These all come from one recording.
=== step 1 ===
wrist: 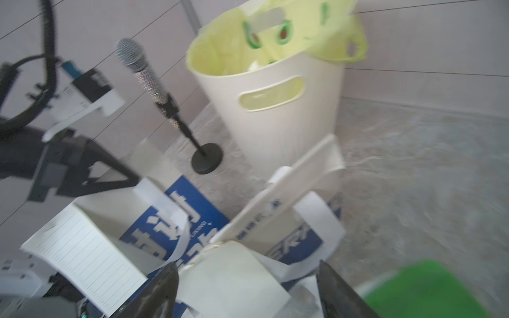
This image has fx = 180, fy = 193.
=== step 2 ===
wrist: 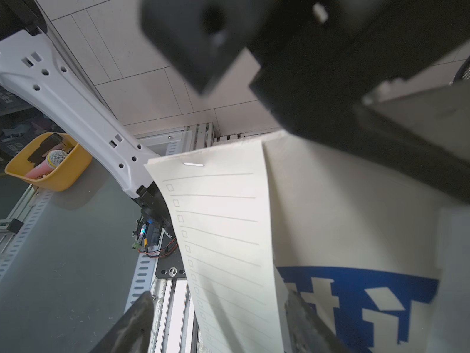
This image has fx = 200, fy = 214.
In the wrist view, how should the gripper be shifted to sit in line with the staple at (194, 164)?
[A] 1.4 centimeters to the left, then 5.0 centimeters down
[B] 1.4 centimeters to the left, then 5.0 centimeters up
B
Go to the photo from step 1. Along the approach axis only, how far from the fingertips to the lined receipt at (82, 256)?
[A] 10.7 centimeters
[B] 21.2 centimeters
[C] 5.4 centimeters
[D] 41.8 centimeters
A
